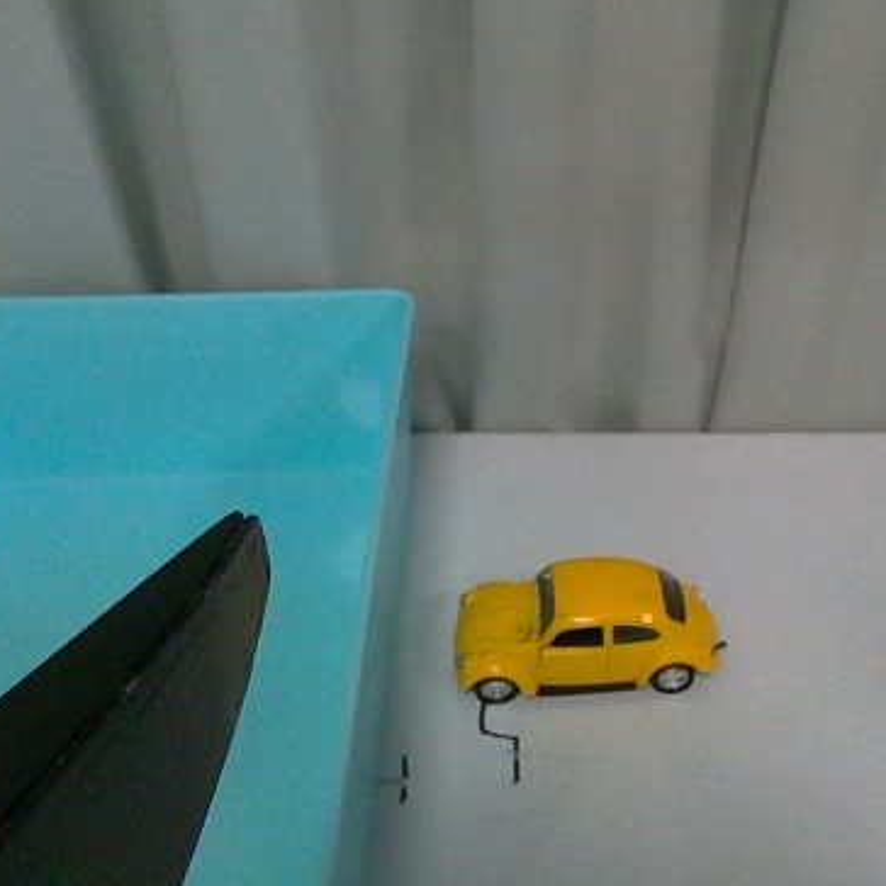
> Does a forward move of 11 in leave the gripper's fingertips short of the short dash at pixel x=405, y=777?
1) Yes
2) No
2) No
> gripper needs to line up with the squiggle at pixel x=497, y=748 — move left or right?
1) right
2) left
2) left
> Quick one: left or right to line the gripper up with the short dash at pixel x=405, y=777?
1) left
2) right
1) left
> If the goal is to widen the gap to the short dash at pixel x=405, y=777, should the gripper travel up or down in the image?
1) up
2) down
1) up
